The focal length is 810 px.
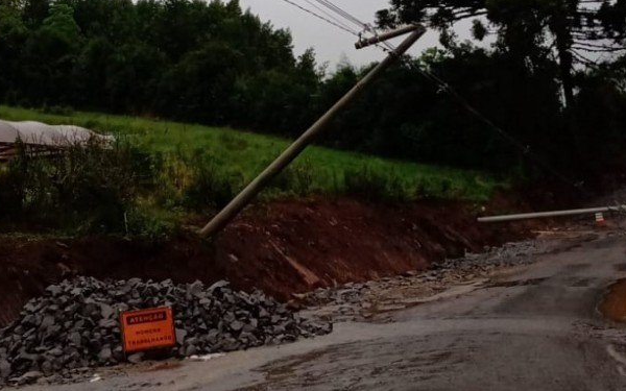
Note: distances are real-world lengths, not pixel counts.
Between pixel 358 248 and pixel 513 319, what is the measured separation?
43.4 feet

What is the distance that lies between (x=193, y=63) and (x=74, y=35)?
12.8 meters

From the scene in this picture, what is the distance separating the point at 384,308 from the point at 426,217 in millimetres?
16013

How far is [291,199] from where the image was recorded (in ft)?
101

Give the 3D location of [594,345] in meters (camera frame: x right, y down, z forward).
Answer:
(4.71, 2.52, 13.70)

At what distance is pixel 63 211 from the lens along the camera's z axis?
2036 centimetres

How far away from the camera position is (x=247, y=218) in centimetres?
2701

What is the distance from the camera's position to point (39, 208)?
20.1 metres

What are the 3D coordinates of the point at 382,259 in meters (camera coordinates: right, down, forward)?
(2.66, 2.44, 31.27)

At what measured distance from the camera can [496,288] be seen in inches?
955

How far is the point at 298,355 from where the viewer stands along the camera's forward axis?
1456 cm

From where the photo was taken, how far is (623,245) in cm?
3352

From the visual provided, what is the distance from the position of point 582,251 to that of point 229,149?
1718cm

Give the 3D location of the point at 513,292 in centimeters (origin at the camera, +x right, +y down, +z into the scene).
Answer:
(557, 269, 2263)

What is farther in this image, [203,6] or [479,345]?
[203,6]

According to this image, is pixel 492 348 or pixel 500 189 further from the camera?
pixel 500 189

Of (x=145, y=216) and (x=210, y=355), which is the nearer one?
(x=210, y=355)

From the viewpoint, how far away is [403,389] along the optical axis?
1057 centimetres

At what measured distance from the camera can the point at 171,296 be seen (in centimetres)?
1650

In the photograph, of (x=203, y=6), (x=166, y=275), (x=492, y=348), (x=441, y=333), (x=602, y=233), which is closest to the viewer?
(x=492, y=348)

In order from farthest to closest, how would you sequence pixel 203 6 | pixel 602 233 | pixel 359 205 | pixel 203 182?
pixel 203 6, pixel 602 233, pixel 359 205, pixel 203 182

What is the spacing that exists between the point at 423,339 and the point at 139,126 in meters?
31.5

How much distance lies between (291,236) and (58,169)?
30.8ft
